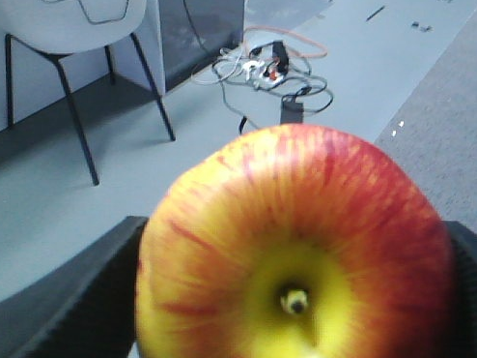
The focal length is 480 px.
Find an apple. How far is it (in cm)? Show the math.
Pixel: (297, 257)
Endpoints: (140, 252), (452, 252)
Span in the image = 452 - 140 = 312 px
True span ≈ 6.7 cm
Depth = focal length · true span / span in the image = 480 · 6.7 / 312 = 10.3 cm
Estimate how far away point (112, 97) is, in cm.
213.7
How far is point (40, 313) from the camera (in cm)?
8.0
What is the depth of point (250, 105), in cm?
218.9
